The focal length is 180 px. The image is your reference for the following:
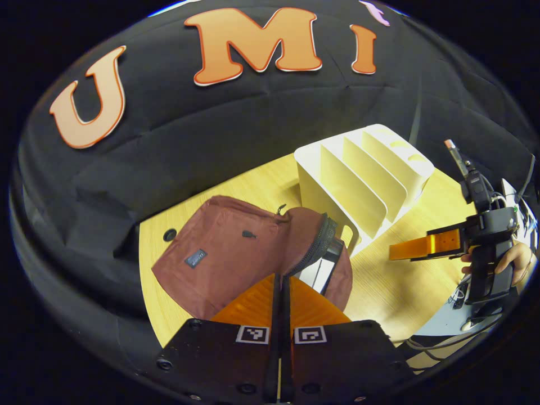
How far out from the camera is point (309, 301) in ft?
0.31

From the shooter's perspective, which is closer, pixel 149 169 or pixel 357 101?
pixel 149 169

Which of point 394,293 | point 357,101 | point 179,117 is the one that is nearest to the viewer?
point 394,293

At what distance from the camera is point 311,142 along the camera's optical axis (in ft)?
2.30

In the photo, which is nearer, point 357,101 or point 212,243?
point 212,243

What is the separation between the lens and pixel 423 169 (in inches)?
13.83

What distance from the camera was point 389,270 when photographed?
13.11 inches

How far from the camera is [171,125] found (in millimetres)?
385

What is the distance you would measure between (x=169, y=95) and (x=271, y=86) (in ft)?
0.93

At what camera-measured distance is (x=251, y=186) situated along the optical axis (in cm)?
63.5

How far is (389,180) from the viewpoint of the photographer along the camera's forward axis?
35.9cm

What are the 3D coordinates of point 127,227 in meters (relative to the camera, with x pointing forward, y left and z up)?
(0.543, 0.565, -0.107)

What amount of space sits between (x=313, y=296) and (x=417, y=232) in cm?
47.4

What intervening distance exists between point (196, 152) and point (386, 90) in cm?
93.0

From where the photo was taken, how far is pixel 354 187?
380 millimetres

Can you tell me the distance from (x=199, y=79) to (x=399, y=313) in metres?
0.78

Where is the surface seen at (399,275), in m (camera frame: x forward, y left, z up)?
(0.316, -0.311, -0.198)

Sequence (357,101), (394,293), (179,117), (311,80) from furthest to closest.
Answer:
(357,101), (311,80), (179,117), (394,293)

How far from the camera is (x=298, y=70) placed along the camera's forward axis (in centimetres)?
39.4

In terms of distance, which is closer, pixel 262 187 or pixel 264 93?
pixel 264 93

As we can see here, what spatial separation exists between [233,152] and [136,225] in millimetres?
522

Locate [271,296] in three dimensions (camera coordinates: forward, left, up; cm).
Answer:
(10.4, -0.1, -7.0)

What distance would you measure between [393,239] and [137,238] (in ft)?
2.88
